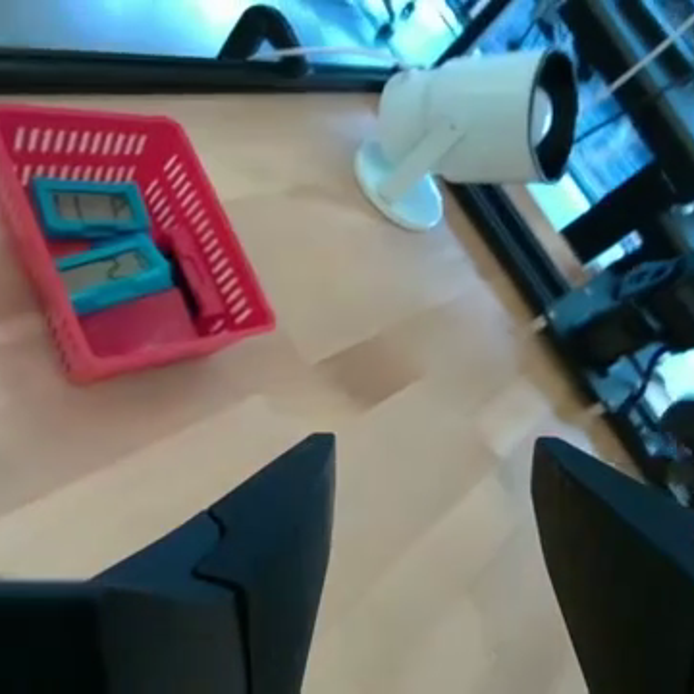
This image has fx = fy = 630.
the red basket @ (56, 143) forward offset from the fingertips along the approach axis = 27 cm
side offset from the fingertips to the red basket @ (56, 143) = Left: 19 cm
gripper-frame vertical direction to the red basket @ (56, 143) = Up
